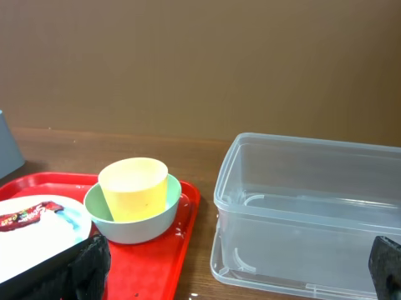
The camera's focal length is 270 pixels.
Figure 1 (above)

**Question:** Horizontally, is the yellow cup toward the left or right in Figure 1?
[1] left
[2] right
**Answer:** [1]

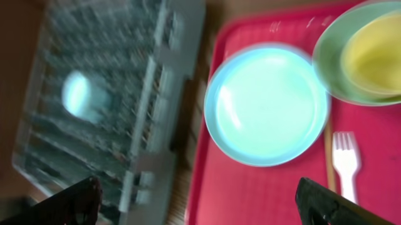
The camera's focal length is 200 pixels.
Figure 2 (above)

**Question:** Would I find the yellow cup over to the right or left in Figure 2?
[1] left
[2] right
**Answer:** [2]

